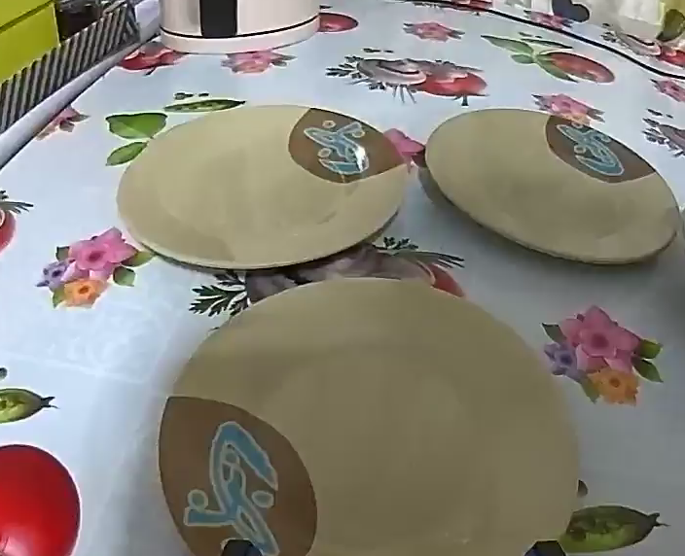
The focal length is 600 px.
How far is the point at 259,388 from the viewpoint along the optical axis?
0.729 feet

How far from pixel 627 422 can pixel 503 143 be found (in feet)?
0.640

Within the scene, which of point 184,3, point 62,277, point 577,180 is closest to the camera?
point 62,277

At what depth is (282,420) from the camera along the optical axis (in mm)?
214

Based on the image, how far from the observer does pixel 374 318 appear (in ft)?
0.802

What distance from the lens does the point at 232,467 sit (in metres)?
0.196

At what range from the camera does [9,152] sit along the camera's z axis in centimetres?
39.1

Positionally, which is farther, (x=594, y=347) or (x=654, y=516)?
(x=594, y=347)

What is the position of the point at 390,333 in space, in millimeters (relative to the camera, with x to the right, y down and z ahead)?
(19, 23, 241)

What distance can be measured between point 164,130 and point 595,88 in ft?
1.154

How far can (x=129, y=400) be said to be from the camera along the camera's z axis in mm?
224

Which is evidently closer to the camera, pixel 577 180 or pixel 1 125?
pixel 577 180

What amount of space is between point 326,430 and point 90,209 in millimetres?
195

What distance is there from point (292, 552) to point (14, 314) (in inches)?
7.11

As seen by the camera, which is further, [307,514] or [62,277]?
[62,277]

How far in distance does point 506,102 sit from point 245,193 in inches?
8.71

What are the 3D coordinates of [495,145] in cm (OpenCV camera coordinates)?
(9.0, -8.3, 35.1)

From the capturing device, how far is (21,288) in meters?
0.271

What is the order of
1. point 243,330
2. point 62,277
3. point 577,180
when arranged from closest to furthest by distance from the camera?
point 243,330 → point 62,277 → point 577,180

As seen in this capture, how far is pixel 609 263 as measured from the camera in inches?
11.54

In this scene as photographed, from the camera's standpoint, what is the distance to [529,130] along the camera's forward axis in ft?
1.196

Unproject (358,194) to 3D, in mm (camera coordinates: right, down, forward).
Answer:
(8, -42, 303)

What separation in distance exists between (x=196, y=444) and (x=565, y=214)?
22.9 cm
